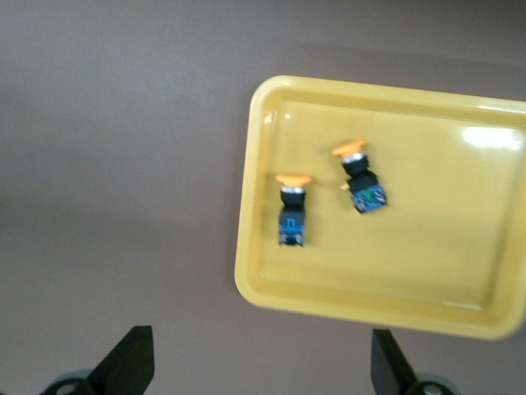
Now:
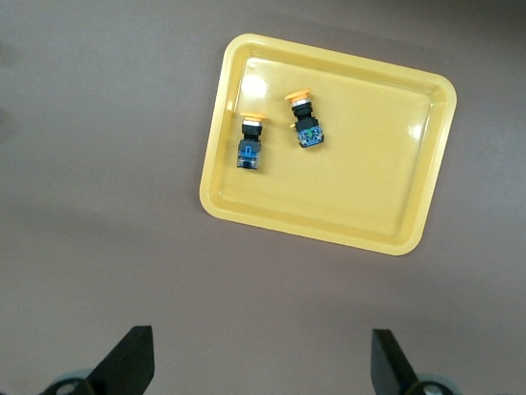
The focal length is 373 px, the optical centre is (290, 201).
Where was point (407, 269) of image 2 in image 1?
[504, 351]
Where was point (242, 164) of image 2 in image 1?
[285, 241]
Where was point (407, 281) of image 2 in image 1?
[505, 365]
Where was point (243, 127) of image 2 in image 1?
[282, 194]
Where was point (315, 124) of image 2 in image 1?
[374, 182]
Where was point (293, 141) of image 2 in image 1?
[346, 203]
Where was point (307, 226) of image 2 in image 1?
[372, 308]
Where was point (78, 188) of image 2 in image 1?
[92, 275]
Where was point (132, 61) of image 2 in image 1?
[140, 120]
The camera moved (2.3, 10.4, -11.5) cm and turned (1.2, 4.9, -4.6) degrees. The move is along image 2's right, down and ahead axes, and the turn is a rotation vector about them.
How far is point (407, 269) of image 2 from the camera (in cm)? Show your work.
In image 1: (504, 351)
Lens distortion: small
Without the rotation = (504, 351) rotated by (-1.2, -4.9, 4.6) degrees = (453, 368)
Parallax in y = 368 - 269 = 99 px
Pixels from centre = 368 - 201 = 167 px
Depth = (focal length · move down - pixels from centre · move ahead) / parallax = (373 · 10.4 - 167 · (-11.5)) / 99 = (3879.2 - (-1920.5)) / 99 = 5799.7 / 99 = 58.6 cm
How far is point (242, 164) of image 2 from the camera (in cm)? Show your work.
In image 1: (285, 241)
Lens distortion: small
Without the rotation = (285, 241) rotated by (-1.2, -4.9, 4.6) degrees = (249, 247)
Parallax in y = 247 - 164 = 83 px
Pixels from centre = 247 - 201 = 46 px
Depth = (focal length · move down - pixels from centre · move ahead) / parallax = (373 · 10.4 - 46 · (-11.5)) / 83 = (3879.2 - (-529)) / 83 = 4408.2 / 83 = 53.1 cm
